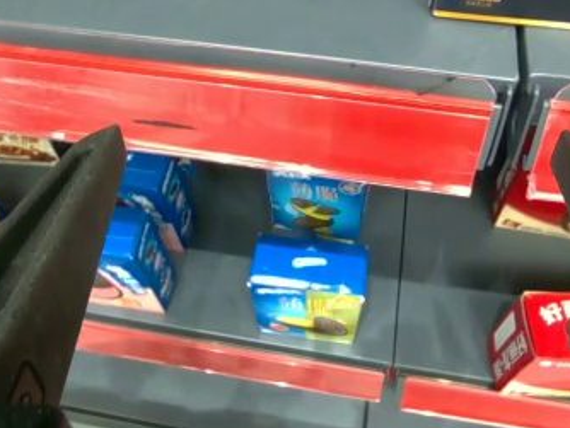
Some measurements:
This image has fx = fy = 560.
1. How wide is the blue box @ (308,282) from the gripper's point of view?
Just about 9.7 centimeters.
